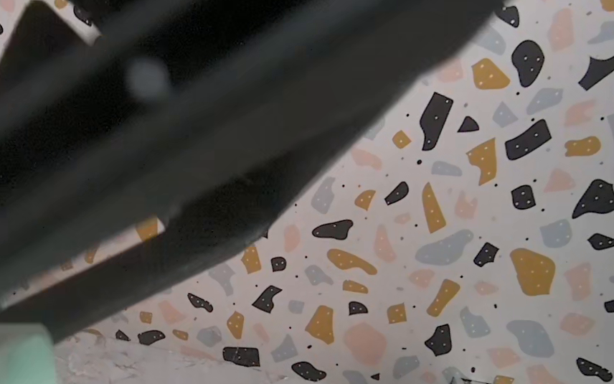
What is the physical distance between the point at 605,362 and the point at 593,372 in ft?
0.055

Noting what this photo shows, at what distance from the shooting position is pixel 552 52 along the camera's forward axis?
2.116ft

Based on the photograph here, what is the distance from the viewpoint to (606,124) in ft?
2.157

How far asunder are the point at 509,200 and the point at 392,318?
187 mm

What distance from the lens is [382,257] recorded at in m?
0.690

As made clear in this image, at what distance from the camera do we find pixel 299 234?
68.3 cm

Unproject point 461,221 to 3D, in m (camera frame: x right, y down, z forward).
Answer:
(0.177, 0.042, 0.681)

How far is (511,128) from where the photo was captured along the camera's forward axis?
661mm

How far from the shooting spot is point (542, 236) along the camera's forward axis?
68.1cm

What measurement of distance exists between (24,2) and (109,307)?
2.291 ft

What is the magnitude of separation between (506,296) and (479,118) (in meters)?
0.209

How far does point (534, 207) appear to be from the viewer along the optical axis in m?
0.676

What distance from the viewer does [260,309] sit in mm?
705

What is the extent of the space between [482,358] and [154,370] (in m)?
0.439

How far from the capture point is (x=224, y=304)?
0.707 meters

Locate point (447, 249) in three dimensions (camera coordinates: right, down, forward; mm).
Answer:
(166, 75, 688)

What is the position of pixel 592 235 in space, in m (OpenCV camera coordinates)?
(0.310, 0.057, 0.677)

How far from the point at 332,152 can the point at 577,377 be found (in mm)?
738
